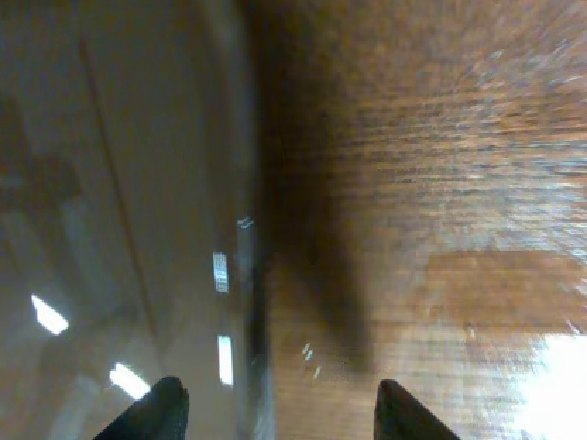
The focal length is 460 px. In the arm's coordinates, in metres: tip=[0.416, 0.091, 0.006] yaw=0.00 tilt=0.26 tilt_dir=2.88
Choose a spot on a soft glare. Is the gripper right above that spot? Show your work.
Soft glare: pixel (50, 319)
Spot straight below the gripper: (292, 359)
Error right in the picture ≈ -0.067 m
Error up in the picture ≈ 0.001 m
Picture right, in the arm's axes = (cos(yaw), sin(yaw)) = (cos(0.00), sin(0.00)) = (1.000, 0.000)
Picture up, in the arm's axes = (-sin(yaw), cos(yaw)) = (0.000, 1.000)
Move = error right × picture right + error up × picture up = -0.067 × (1.000, 0.000) + 0.001 × (0.000, 1.000) = (-0.067, 0.001) m
New position = tip + move = (0.416, 0.091) + (-0.067, 0.001) = (0.349, 0.092) m
Length of the move = √((-0.067)² + 0.001²) = 0.067 m
Lined up (within 0.02 m)? 0.067 ≥ 0.02, so no
